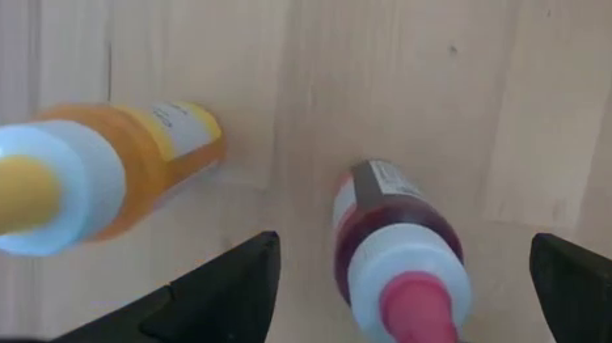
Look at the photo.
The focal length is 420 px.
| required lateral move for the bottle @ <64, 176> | left |
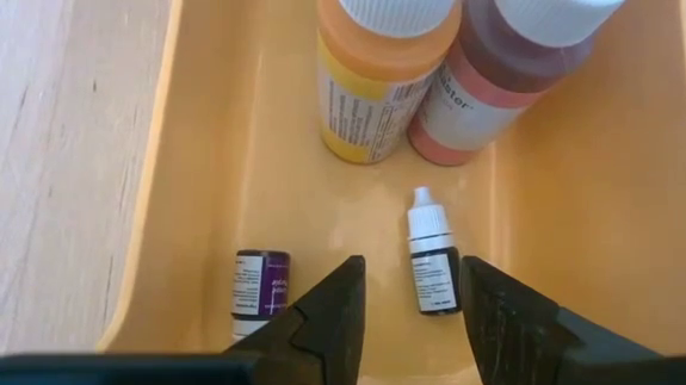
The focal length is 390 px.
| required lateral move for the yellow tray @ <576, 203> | right |
